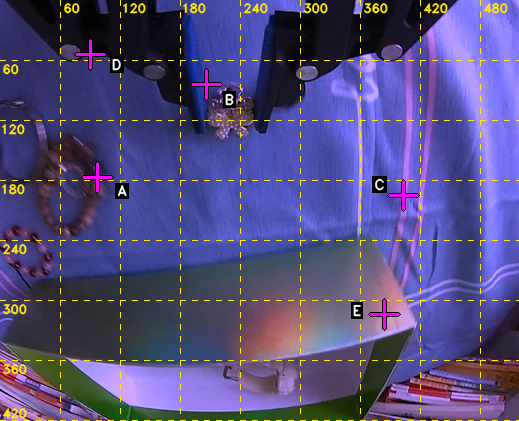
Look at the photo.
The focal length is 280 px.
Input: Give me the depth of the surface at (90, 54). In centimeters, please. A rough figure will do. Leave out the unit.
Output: 10
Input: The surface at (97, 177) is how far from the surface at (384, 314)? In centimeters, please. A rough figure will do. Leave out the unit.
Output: 17
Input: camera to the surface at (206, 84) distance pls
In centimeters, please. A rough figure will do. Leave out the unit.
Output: 12
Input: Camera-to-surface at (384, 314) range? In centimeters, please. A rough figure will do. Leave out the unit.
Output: 12
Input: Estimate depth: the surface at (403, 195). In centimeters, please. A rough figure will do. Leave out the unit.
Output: 16
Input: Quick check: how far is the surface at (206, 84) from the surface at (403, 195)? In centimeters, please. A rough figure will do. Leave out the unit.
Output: 13
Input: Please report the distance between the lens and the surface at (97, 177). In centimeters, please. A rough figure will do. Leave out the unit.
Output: 14
